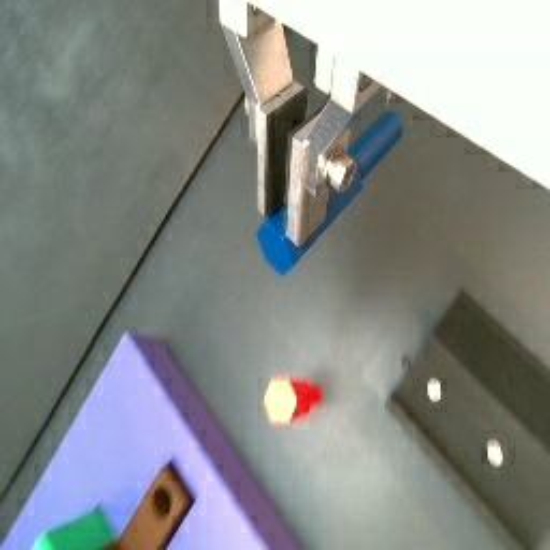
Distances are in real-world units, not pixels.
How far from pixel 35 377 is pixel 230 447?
0.804 ft

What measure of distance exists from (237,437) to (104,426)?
0.409 feet

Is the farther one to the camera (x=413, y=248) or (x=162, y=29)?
(x=162, y=29)

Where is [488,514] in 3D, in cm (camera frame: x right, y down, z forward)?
(14.0, 11.3, 21.1)

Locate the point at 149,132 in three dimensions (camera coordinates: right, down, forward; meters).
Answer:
(-0.128, -0.117, 0.360)

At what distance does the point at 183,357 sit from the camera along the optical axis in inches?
14.10

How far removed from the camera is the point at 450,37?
0.06 metres

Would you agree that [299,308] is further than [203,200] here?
No

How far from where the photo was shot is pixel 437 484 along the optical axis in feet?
0.87

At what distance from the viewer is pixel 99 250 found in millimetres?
373

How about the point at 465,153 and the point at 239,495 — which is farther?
the point at 465,153

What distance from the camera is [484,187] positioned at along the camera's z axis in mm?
287

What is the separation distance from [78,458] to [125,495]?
2.41 inches

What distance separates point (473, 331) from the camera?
0.25 meters

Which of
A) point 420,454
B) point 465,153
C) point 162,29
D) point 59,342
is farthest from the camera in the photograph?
point 59,342

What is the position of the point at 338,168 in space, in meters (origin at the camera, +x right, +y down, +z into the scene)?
(0.025, -0.029, 0.120)

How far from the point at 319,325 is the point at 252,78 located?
0.21 m

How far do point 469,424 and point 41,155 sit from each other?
0.43 metres

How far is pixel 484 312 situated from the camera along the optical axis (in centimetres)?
24.0

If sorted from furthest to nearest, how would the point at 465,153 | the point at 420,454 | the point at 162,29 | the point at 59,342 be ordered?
the point at 59,342
the point at 162,29
the point at 465,153
the point at 420,454

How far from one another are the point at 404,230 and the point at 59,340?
382mm

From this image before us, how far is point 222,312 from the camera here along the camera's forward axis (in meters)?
0.35

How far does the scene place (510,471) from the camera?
9.61 inches
